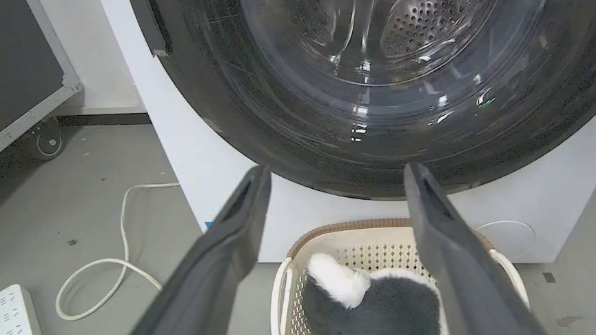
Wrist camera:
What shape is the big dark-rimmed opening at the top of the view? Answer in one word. Round
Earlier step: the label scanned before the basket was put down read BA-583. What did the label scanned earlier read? The label scanned earlier read BA-583.
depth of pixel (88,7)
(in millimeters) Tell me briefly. Roughly 981 millimetres from the viewpoint.
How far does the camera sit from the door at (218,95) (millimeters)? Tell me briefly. Looks like 387 millimetres.
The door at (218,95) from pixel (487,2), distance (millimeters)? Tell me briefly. Just about 312 millimetres.
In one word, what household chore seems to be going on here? Laundry
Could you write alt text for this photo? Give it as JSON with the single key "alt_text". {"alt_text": "Two dark gripper fingers reach toward a basket holding dark and white fuzzy fabric, in front of a white front-loading machine with a metal drum."}
